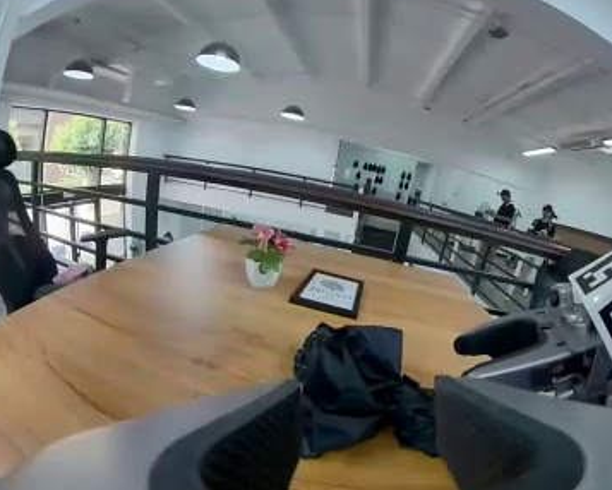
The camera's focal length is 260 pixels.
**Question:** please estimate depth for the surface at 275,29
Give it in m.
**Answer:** Approximately 3.831m.

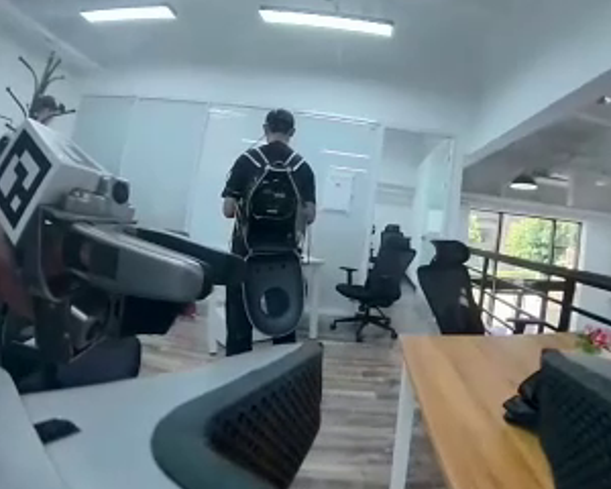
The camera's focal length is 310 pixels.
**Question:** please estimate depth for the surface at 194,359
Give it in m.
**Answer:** Approximately 2.449m.

